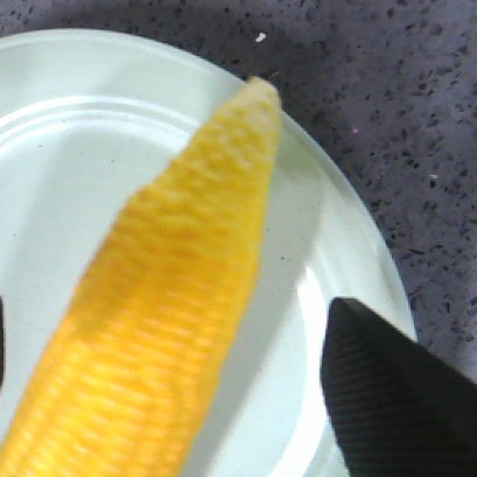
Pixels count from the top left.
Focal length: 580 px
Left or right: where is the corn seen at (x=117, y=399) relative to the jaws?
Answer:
left
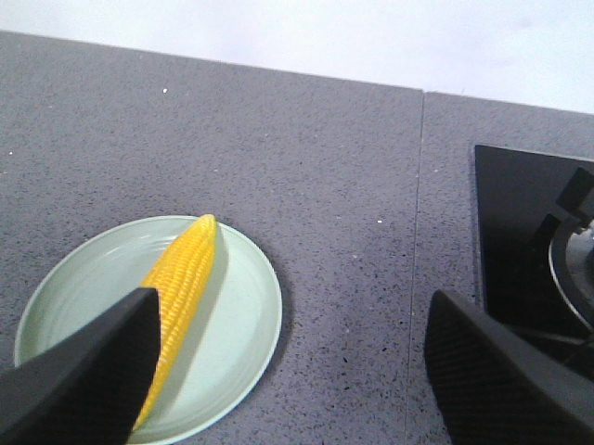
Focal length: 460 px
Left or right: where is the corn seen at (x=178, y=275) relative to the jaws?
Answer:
left
